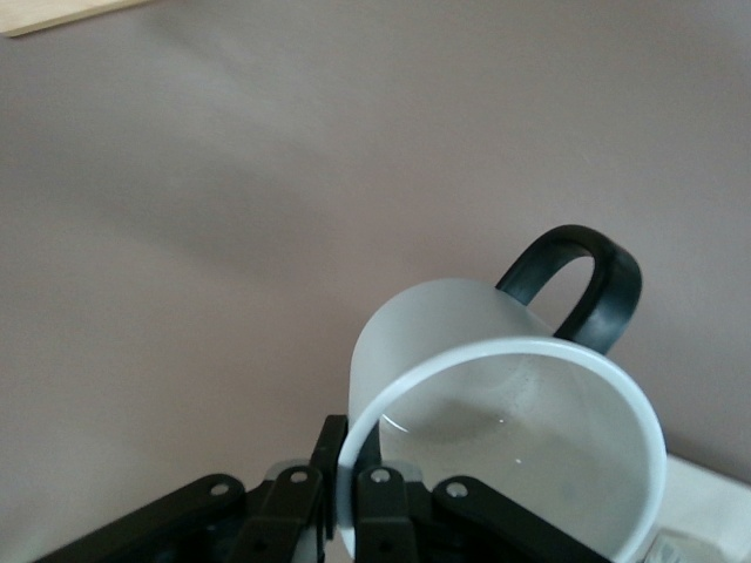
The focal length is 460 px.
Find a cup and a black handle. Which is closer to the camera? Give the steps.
Cup: pixel (467, 387), depth ≈ 21.5 cm
Black handle: pixel (595, 323), depth ≈ 11.8 cm
Comparison: 11.8 < 21.5
Closer to the camera: black handle
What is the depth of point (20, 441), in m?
0.474
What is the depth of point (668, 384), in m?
0.459
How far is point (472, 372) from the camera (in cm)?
21.5
